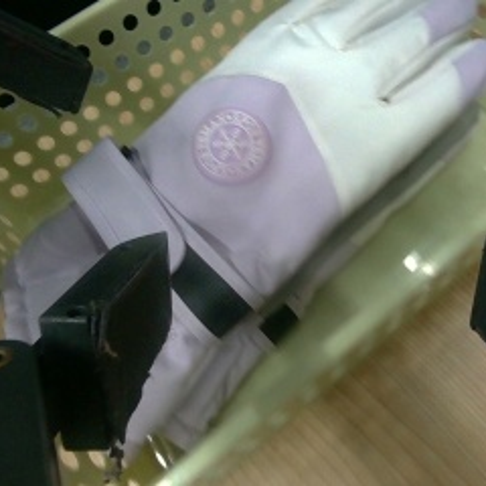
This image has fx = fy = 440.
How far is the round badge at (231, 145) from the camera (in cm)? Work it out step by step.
Physical span ~ 3.0 cm
Edge pixels: (195, 145), (270, 145)
Span in the image = 270 - 195 = 75 px
Depth = focal length * physical span / span in the image = 440 * 3.0 / 75 = 17.6 cm
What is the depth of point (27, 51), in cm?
15.0
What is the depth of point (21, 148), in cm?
23.8
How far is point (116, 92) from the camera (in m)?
0.254
